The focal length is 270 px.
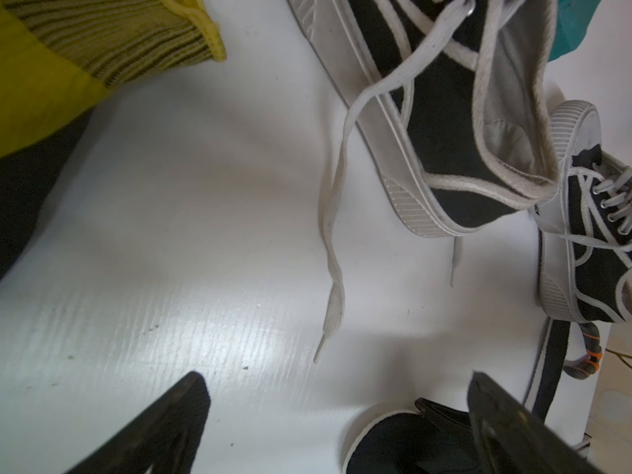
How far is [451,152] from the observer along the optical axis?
0.127 metres

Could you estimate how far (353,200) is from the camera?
0.177m

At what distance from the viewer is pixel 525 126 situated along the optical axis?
148 millimetres

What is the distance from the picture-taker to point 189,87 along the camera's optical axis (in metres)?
0.129

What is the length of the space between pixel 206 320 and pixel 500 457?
13.5 centimetres

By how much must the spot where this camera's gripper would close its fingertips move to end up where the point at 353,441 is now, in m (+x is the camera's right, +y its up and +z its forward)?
(0.022, -0.100, 0.111)

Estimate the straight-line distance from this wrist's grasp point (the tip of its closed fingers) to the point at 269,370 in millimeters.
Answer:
84

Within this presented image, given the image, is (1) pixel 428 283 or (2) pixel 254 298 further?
(1) pixel 428 283

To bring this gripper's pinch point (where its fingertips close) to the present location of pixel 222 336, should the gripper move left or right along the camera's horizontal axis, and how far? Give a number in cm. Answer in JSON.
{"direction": "left", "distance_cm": 5.9}

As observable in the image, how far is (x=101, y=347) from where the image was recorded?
12.8 cm

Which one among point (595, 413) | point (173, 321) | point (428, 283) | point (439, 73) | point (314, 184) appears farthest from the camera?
point (595, 413)

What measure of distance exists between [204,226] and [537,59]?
0.621ft

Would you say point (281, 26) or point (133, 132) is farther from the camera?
point (281, 26)

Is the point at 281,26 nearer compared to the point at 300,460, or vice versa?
the point at 281,26

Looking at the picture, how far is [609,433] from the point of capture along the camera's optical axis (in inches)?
20.26

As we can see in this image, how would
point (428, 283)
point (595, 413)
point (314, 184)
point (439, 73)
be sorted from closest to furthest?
point (439, 73) < point (314, 184) < point (428, 283) < point (595, 413)

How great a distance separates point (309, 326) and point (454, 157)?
12.7 centimetres

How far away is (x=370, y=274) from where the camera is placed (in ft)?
0.628

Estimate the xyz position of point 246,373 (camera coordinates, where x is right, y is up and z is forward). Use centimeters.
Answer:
(-4.0, -7.5, 15.9)

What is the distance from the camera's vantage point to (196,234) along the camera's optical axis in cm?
13.8

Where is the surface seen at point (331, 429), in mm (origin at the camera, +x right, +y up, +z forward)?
(13, -133, 195)

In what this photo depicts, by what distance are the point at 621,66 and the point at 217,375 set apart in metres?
0.641

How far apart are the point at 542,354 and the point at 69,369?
478 mm

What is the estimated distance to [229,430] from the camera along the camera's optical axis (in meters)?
0.160

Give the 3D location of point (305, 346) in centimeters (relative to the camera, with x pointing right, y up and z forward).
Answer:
(-0.6, -6.7, 17.5)

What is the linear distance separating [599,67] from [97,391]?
596mm

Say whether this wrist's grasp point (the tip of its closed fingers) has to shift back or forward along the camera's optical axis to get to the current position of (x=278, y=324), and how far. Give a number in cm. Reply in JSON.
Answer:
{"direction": "forward", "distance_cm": 7.0}
